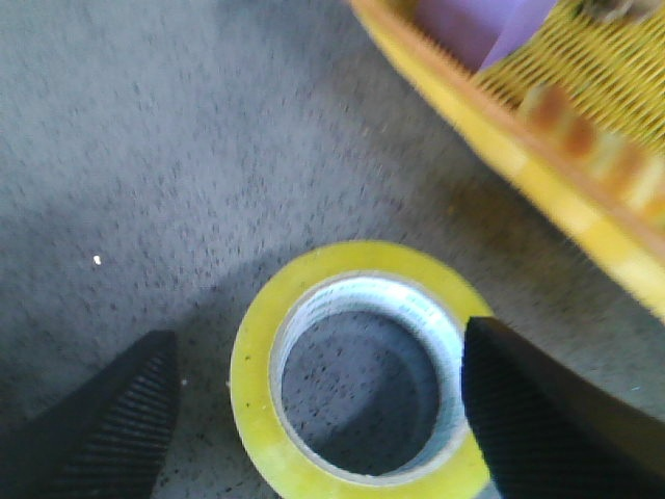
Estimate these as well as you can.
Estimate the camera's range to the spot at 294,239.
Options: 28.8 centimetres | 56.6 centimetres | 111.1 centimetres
28.8 centimetres
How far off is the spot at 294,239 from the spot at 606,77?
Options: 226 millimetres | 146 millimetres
226 millimetres
